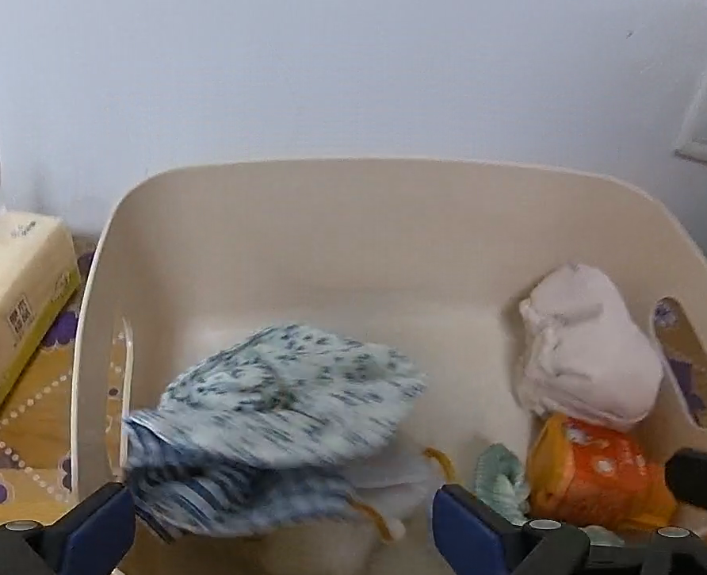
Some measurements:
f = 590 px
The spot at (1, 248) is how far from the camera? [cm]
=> 30.1 cm
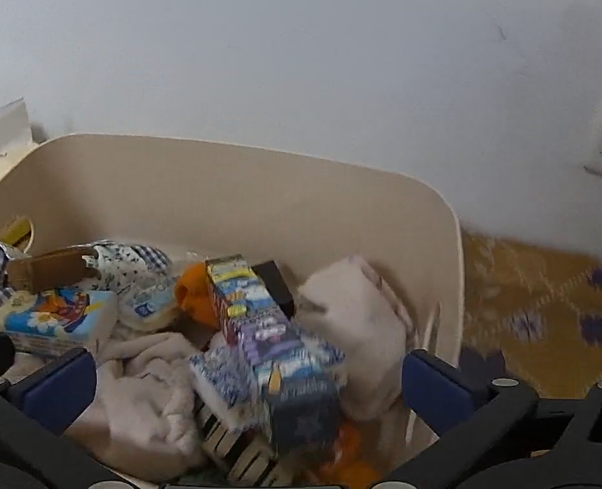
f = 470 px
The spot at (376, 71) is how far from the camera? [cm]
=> 33.8 cm
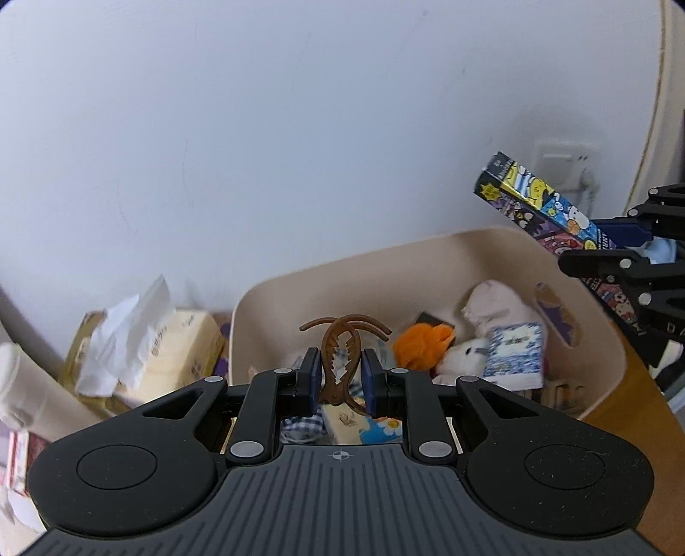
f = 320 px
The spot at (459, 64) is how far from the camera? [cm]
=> 26.7 cm
